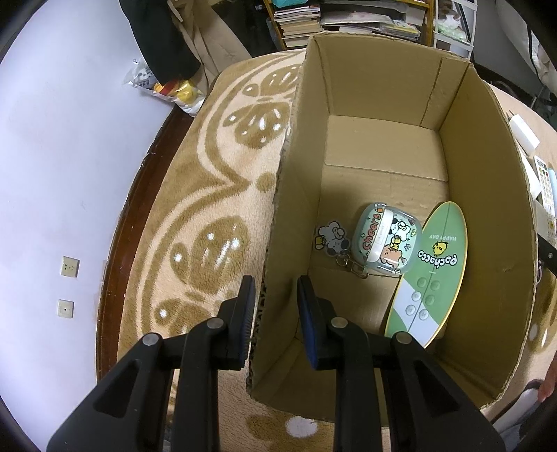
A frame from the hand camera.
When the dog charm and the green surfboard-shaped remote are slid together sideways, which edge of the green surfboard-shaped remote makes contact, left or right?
Left.

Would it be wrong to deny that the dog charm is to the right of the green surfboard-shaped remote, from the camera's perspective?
No.

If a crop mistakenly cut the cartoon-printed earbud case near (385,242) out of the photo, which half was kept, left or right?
Left.

